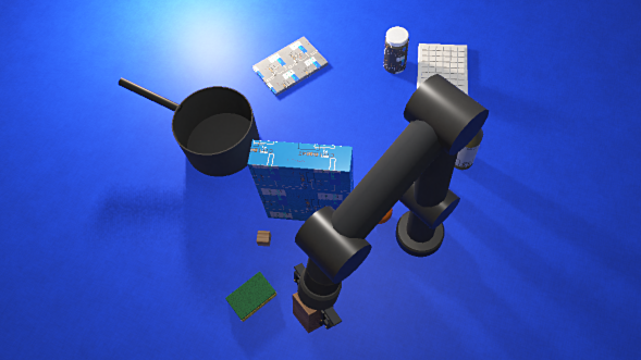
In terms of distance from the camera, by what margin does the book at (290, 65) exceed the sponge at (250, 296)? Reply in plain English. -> Around 1.0 ft, I think.
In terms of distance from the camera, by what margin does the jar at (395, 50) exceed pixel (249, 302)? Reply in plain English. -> Around 0.7 ft, I think.
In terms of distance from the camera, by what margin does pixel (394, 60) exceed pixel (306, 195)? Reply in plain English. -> Around 0.8 ft, I think.
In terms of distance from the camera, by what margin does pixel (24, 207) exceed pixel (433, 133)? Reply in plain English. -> Around 1.9 ft, I think.
